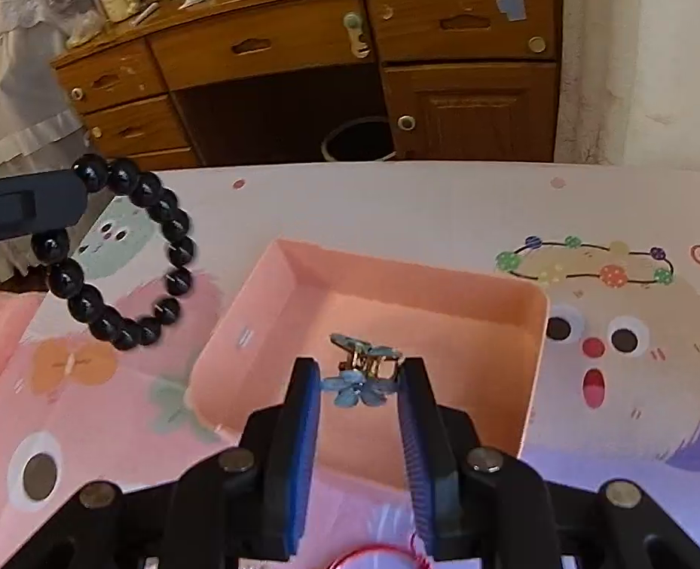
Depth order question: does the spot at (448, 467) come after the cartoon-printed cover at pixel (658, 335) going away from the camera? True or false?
False.
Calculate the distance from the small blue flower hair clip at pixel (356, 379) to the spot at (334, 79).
The distance from the small blue flower hair clip at pixel (356, 379) to the spot at (334, 79) is 105.7 cm.
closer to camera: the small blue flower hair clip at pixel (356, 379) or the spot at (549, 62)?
Between the small blue flower hair clip at pixel (356, 379) and the spot at (549, 62), the one that comes first in depth is the small blue flower hair clip at pixel (356, 379).
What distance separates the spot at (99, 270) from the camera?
The spot at (99, 270) lies at roughly 40.3 cm from the camera.
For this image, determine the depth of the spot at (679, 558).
From the lens, the spot at (679, 558) is about 4.4 cm away.
